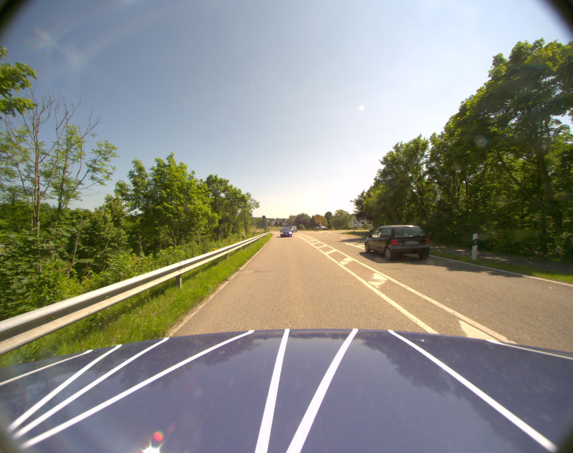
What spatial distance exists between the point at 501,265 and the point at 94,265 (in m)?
19.1

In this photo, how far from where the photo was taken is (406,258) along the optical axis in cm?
694

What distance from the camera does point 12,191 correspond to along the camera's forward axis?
336 inches

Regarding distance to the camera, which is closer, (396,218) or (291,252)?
(291,252)

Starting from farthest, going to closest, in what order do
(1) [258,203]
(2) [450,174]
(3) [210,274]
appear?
(1) [258,203], (2) [450,174], (3) [210,274]

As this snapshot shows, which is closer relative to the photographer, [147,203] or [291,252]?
[291,252]

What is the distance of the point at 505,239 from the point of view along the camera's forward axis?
1195 centimetres

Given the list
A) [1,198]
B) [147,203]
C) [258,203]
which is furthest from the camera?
[258,203]

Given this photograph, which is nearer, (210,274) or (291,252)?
(210,274)

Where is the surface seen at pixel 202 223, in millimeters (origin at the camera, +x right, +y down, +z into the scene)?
(-7430, -479, 17538)

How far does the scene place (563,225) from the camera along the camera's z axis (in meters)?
10.8

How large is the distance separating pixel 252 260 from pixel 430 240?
24.5ft

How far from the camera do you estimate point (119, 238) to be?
12150mm

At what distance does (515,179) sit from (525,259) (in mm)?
7958

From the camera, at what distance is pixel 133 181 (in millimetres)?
16617

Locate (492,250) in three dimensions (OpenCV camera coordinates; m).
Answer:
(13.24, 1.42, 13.00)

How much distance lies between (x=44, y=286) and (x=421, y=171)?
26819 mm

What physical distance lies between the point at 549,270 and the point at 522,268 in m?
0.87

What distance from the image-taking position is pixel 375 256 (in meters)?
9.75

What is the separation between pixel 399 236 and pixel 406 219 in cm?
1930

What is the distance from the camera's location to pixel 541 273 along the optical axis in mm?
6314

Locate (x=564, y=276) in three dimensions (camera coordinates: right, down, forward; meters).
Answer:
(8.96, 1.53, 6.52)

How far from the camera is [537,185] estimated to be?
41.1ft
